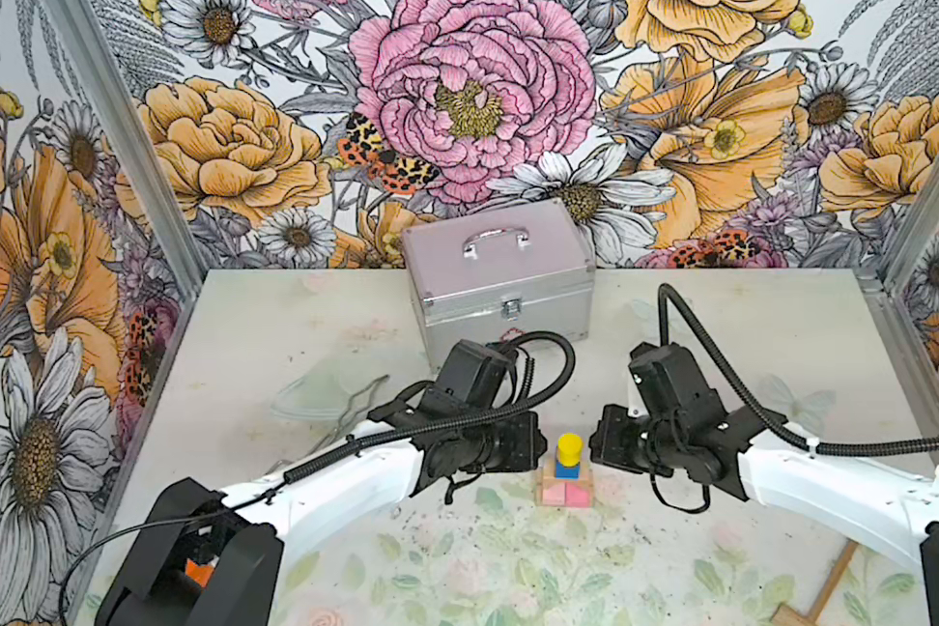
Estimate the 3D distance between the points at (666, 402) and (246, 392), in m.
0.641
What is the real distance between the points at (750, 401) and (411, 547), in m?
0.498
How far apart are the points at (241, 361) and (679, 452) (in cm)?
71.0
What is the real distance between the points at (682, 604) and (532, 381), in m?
0.359
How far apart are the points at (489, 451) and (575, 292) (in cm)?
35.9
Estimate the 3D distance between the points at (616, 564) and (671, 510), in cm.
18.4
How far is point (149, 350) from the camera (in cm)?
112.1
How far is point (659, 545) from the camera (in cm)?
93.8
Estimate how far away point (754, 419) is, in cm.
61.8
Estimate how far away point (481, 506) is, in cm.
96.4
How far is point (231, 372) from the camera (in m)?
1.098
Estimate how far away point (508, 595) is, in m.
0.889
